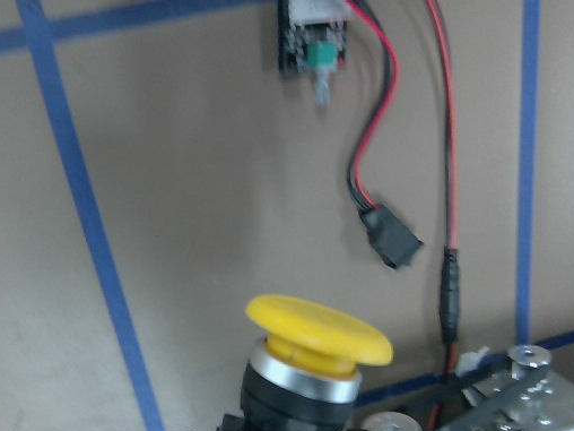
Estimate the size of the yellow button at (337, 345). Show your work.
Physical span ≈ 4.0 cm
Opposite edges: (249, 316), (387, 362)
Span in pixels = √((387 − 249)² + (362 − 316)²) = 145 px
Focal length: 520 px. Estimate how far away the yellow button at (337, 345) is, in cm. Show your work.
Depth = focal length × physical span ÷ span in pixels = 520 × 4.0 ÷ 145 = 14.3 cm
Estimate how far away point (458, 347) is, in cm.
32.7
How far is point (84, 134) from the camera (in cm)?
24.4
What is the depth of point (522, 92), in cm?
28.1
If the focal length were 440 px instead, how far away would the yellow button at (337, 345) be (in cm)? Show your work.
Depth = focal length × physical span ÷ span in pixels = 440 × 4.0 ÷ 145 = 12.1 cm
